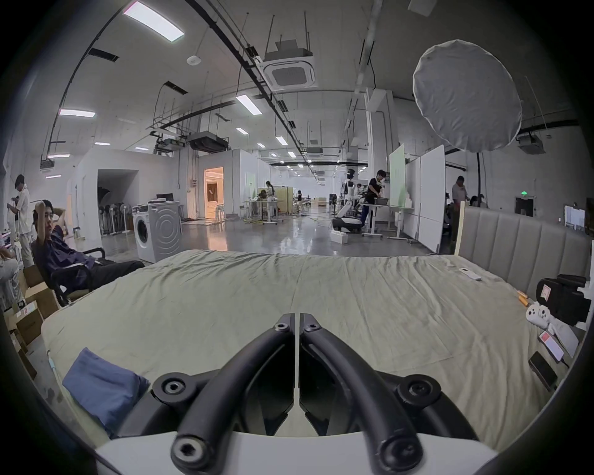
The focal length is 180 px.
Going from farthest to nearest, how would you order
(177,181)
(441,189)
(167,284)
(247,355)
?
(177,181)
(441,189)
(167,284)
(247,355)

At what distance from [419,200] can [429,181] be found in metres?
0.578

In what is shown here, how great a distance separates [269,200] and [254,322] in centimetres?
582.7

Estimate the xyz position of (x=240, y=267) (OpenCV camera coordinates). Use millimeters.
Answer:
(-279, 145, 830)

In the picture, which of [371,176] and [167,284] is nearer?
[167,284]

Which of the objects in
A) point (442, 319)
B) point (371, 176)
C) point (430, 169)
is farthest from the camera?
point (371, 176)

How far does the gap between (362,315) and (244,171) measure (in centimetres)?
744.4

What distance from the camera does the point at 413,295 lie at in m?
0.539

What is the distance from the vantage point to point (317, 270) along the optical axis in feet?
2.696

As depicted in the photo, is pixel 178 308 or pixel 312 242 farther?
pixel 312 242

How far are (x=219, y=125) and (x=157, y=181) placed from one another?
11.476ft

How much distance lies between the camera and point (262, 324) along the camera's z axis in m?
0.438

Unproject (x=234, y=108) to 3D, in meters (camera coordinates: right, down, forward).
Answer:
(-2.416, -5.072, 5.359)

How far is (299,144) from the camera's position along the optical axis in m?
7.297

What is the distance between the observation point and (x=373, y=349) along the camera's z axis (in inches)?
13.08

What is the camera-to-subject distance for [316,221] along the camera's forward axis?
19.933 feet

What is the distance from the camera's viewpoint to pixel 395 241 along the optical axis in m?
3.400

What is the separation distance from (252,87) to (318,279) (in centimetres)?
538.4

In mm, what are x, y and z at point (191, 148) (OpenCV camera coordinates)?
(-4228, -3629, 5677)

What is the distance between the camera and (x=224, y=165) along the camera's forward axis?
21.754 ft

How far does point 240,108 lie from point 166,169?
4.010m

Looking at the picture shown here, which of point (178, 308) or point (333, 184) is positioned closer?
point (178, 308)

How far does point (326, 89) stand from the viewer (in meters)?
4.797
